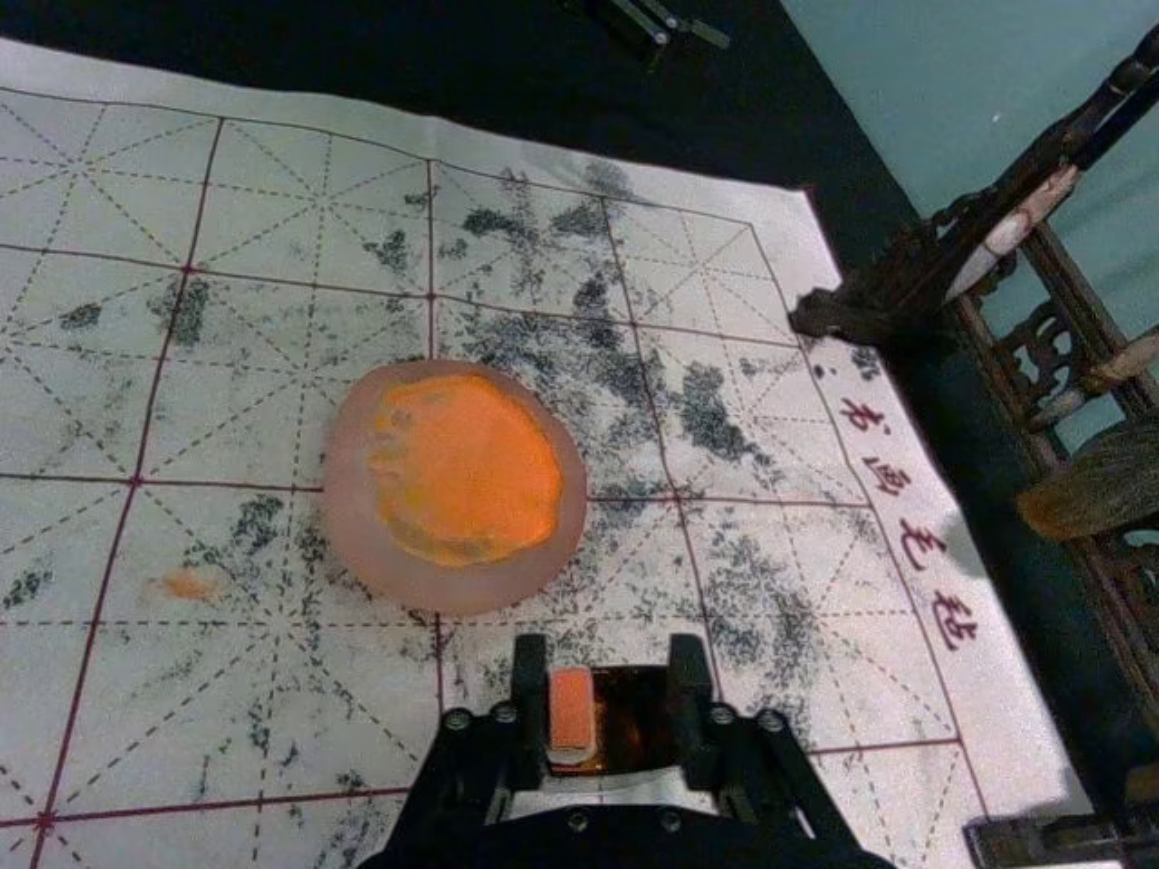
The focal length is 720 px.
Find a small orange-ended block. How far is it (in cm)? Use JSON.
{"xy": [574, 712], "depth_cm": 14.4}
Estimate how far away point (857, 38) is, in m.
0.585
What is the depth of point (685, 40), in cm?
30.2
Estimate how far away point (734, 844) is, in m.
0.095
